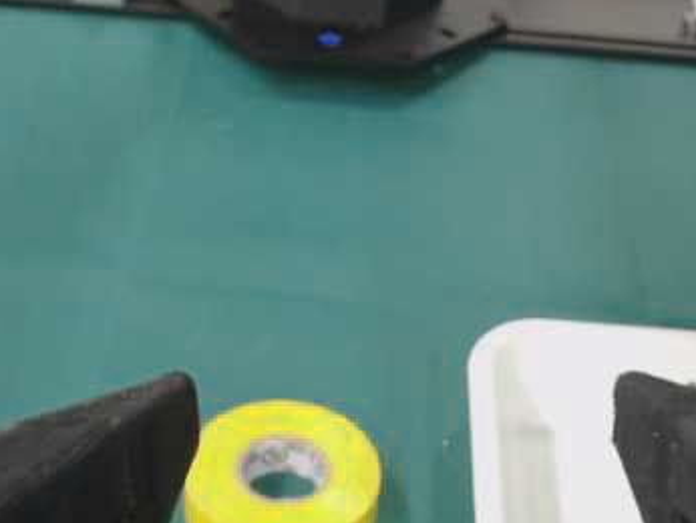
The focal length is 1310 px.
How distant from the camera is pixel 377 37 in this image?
0.739m

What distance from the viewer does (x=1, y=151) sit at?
65.5 centimetres

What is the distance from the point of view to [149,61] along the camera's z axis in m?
0.738

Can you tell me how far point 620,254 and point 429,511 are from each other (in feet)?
0.662

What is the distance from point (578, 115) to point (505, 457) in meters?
0.301

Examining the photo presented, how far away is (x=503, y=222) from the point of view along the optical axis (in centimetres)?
64.3

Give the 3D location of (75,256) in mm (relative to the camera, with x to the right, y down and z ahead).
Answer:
(-121, -2, 594)

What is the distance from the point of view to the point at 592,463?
0.511 m

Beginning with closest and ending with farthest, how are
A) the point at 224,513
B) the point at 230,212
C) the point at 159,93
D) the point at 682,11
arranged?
the point at 224,513 → the point at 230,212 → the point at 159,93 → the point at 682,11

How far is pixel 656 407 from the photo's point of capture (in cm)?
13.4

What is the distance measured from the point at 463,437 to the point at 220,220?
0.575 feet

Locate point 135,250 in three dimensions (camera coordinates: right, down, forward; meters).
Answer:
(-0.096, -0.005, 0.601)

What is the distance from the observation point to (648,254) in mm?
631

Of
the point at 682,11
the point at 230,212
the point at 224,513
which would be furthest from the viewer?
the point at 682,11

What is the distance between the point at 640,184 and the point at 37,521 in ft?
1.984

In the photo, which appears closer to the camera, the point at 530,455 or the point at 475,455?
the point at 475,455

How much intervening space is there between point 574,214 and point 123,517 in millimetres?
543

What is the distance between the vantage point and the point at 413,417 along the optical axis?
52.7cm

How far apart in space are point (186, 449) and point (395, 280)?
0.454 m

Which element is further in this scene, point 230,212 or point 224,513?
point 230,212

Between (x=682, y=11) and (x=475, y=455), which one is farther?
(x=682, y=11)

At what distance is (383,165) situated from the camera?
674 mm

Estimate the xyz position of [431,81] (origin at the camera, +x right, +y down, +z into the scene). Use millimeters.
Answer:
(48, -102, 748)
